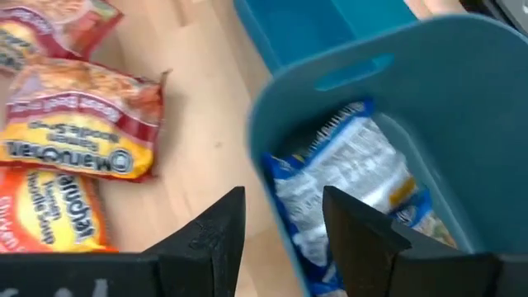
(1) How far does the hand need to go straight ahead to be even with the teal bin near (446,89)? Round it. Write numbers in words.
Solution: Twelve centimetres.
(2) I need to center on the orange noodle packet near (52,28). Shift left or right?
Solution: Left.
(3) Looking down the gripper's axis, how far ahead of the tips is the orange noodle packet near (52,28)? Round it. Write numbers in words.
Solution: Sixteen centimetres.
